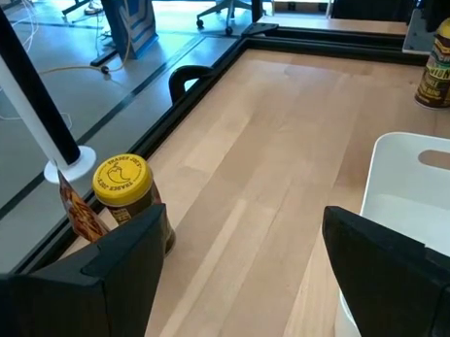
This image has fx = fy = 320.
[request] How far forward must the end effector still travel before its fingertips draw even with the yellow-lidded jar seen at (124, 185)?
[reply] About 5.3in, forward only.
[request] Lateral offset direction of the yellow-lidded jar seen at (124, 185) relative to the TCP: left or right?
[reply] I'd say left.
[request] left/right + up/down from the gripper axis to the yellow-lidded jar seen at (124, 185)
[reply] You'd move 3.1in to the left and 1.8in down.
